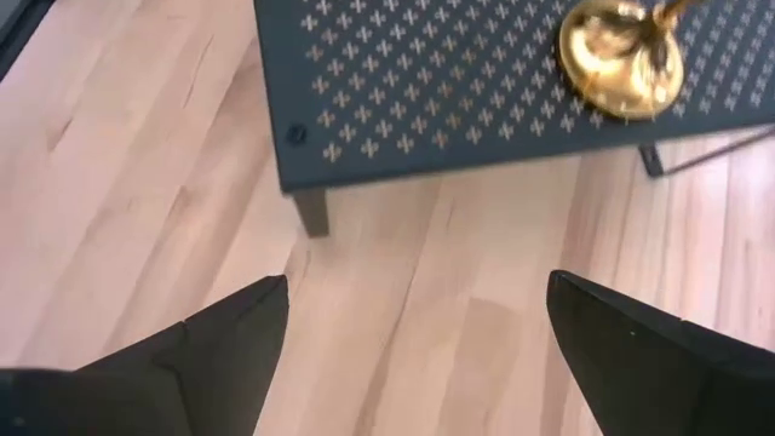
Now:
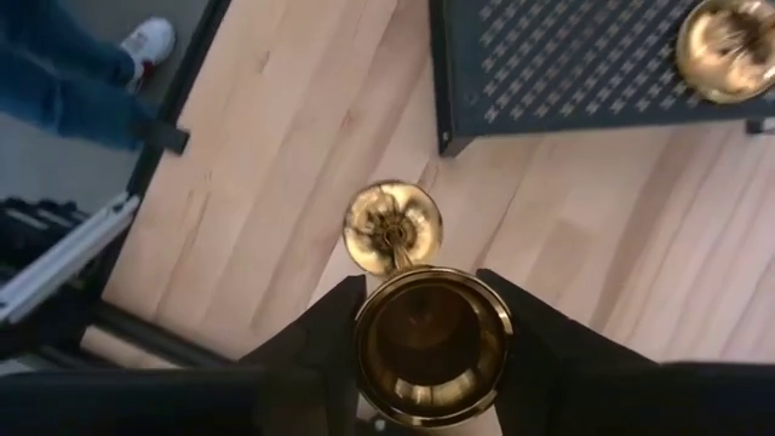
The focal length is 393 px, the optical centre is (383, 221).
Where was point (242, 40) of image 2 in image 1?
[26, 110]
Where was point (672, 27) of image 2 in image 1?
[549, 35]
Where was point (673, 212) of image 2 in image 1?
[602, 270]
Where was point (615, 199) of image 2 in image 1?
[535, 263]
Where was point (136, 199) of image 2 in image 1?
out of view
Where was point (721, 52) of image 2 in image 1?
[615, 57]
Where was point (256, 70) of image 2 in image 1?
[45, 147]
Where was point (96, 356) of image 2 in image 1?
out of view
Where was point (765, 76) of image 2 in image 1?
[673, 82]
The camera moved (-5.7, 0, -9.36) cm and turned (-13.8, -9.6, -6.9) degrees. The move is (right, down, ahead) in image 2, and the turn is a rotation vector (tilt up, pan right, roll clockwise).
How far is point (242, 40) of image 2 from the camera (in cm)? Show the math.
Match in image 1: (26, 110)
Lens distortion: small
Corrected for the turn = (26, 110) rotated by (13.8, 9.6, 6.9) degrees = (121, -19)
Shift in x = 121 - 242 = -121 px
Pixels from centre = 121 - 383 = -262 px
Depth = (focal length · move right - pixels from centre · move ahead) / shift = (393 · (-5.7) - (-262) · (-9.36)) / (-121) = (-2240.1 - 2452.32) / (-121) = -4692.42 / (-121) = 38.8 cm
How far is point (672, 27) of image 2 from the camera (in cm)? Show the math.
Match in image 1: (549, 35)
Lens distortion: small
Corrected for the turn = (549, 35) rotated by (13.8, 9.6, 6.9) degrees = (706, -95)
Shift in y = -95 - 27 = -122 px
Pixels from centre = -95 - 221 = -316 px
Depth = (focal length · move down - pixels from centre · move ahead) / shift = (393 · 0 - (-316) · (-9.36)) / (-122) = (0 - 2957.76) / (-122) = -2957.76 / (-122) = 24.2 cm
